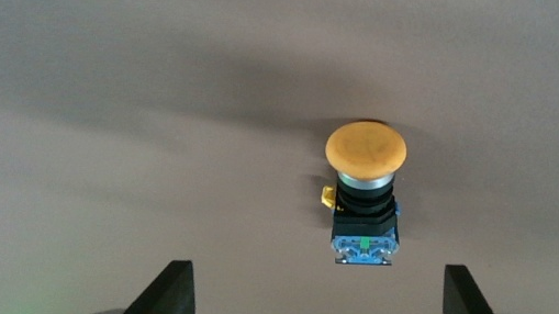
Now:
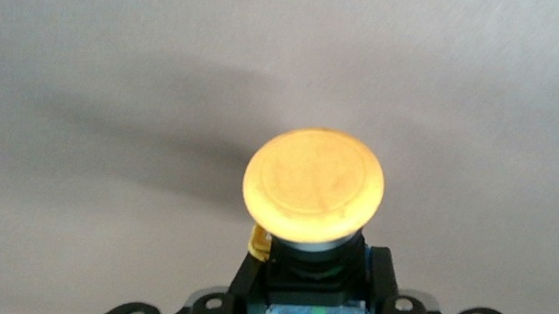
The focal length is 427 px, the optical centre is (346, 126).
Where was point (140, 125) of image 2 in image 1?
[343, 39]
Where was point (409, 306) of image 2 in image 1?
on the gripper
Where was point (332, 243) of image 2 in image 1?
moved
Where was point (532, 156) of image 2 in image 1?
out of view
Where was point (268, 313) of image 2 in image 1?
on the gripper
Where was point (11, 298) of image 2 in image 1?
[223, 208]
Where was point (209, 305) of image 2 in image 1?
on the gripper
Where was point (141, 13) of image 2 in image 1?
out of view
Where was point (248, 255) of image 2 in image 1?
on the gripper
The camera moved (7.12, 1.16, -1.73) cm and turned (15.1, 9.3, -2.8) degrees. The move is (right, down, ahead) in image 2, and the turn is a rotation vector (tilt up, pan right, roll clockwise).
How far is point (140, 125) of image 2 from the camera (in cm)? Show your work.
In image 1: (343, 39)
Lens distortion: small
Corrected for the turn = (343, 39) rotated by (-15.1, -9.3, 2.8) degrees = (275, 151)
Parallax in x = 275 − 140 = 135 px
Pixels from centre = 275 − 346 = -71 px
Depth = (focal length × move right − pixels from centre × move ahead) ÷ parallax = (427 × 7.12 − (-71) × (-1.73)) ÷ 135 = (3040.24 − 122.83) ÷ 135 = 2917.41 ÷ 135 = 21.6 cm
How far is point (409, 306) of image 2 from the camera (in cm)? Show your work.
In image 1: it moves with the camera, so can't triangulate
Depth ≈ 11.7 cm
